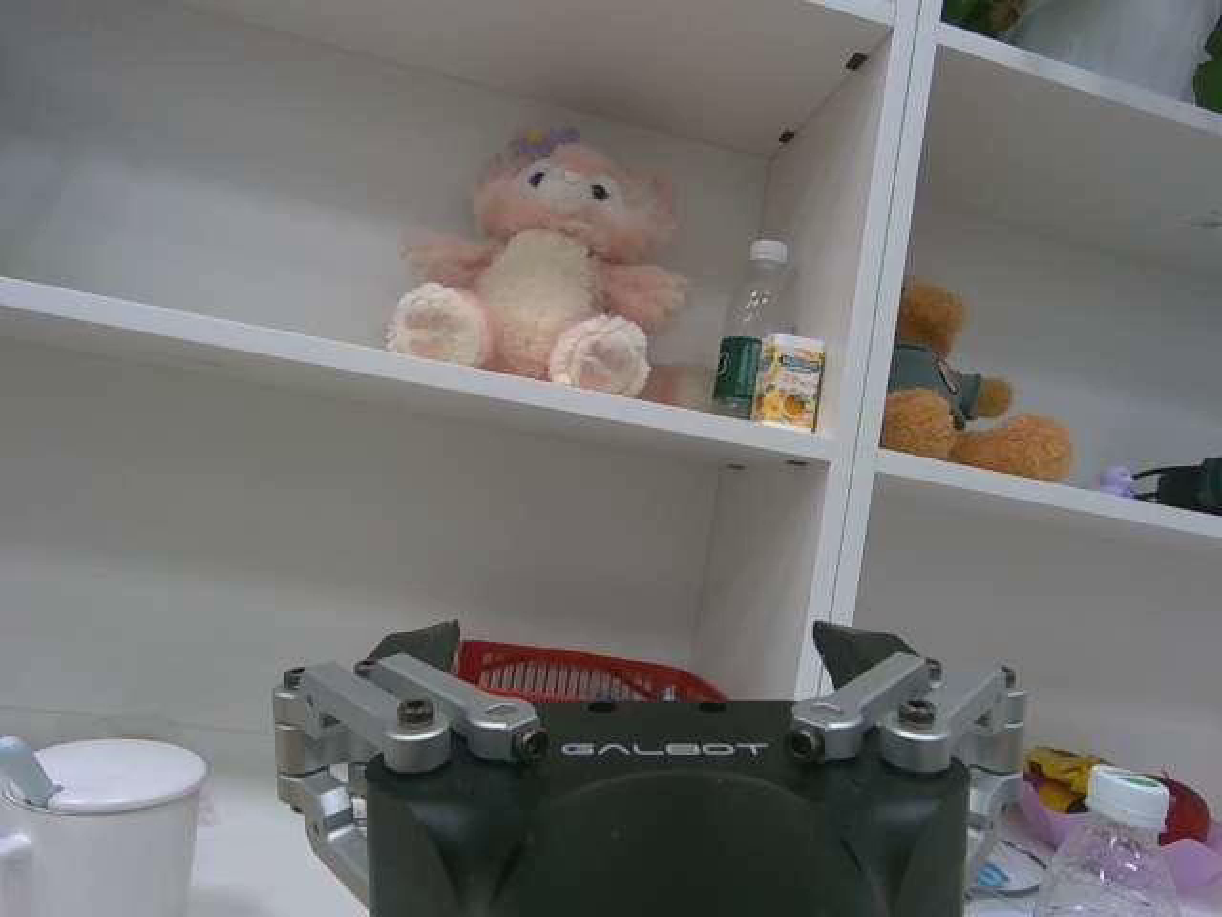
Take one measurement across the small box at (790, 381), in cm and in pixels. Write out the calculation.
Actual size ~ 5.1 cm
Edges: (756, 377), (820, 385)
Size in pixels = sqrt((820 - 756)**2 + (385 - 377)**2) = 64 px
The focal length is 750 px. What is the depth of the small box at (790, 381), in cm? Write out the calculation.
Depth = focal length * actual size / size in pixels = 750 * 5.1 / 64 = 59.8 cm
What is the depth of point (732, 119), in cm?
74.5
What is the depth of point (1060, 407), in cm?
87.7
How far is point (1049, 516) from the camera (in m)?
0.702
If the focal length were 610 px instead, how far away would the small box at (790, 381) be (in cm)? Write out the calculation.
Depth = focal length * actual size / size in pixels = 610 * 5.1 / 64 = 48.6 cm
